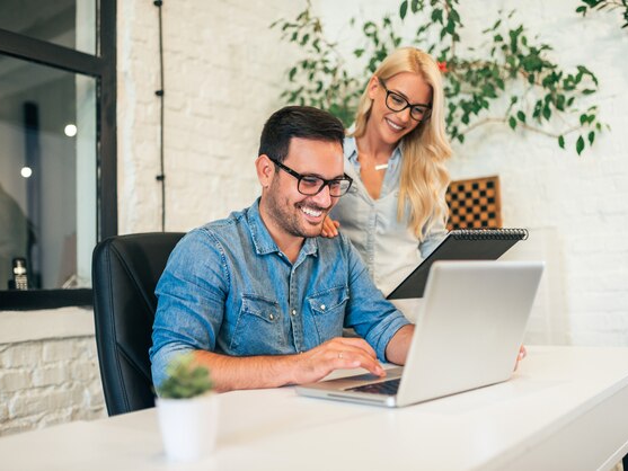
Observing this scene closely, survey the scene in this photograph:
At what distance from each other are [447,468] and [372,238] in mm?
1468

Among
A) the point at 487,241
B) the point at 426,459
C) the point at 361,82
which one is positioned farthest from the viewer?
the point at 361,82

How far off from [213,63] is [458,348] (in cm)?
233

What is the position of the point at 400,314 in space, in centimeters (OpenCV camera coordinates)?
(21, 20, 170)

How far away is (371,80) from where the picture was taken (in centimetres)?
215

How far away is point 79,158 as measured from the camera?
2.59 m

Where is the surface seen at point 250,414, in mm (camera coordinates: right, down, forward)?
(-94, 266, 1024)

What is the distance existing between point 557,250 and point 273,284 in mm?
1606

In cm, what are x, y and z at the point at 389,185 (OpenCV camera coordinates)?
(24, -16, 221)

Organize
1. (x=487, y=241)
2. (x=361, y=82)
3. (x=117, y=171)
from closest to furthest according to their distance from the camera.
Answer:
(x=487, y=241)
(x=117, y=171)
(x=361, y=82)

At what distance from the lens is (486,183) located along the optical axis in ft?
9.56

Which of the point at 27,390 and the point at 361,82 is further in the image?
the point at 361,82

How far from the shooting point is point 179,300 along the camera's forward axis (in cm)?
138

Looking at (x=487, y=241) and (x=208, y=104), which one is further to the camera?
(x=208, y=104)

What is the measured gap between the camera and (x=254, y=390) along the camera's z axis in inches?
49.2

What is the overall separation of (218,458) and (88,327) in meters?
1.85

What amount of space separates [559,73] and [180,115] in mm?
1543

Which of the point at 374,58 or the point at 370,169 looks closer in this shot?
the point at 370,169

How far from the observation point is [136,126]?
2.72 m

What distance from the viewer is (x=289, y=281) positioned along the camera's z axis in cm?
160

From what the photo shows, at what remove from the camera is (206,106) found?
3.03m

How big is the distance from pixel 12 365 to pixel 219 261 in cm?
119

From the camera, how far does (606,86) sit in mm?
2665
